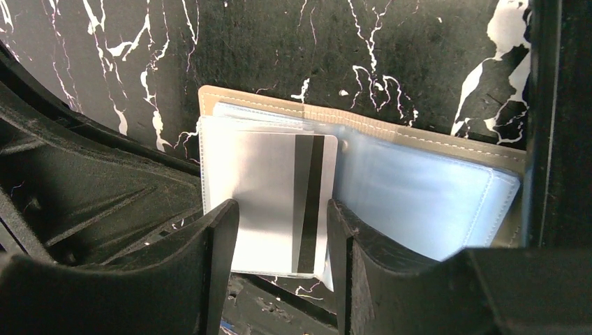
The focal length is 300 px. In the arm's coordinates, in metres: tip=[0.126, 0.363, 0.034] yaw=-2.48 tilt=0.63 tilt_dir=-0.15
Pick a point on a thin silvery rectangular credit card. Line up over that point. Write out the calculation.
Thin silvery rectangular credit card: pixel (268, 169)
Spot straight below the gripper: (292, 194)
Error right in the picture ≈ -0.013 m
Error up in the picture ≈ 0.013 m
Picture right, in the arm's axes = (cos(yaw), sin(yaw)) = (cos(-2.48), sin(-2.48)) = (-0.789, -0.614)
Picture up, in the arm's axes = (-sin(yaw), cos(yaw)) = (0.614, -0.789)
Move = error right * picture right + error up * picture up = -0.013 * (-0.789, -0.614) + 0.013 * (0.614, -0.789) = (0.018, -0.002) m
New position = tip + move = (0.126, 0.363) + (0.018, -0.002) = (0.144, 0.361) m
Distance to move = sqrt(0.018^2 + (-0.002)^2) = 0.018 m
Lined up before the move (within 0.02 m)? 0.018 < 0.02, so yes
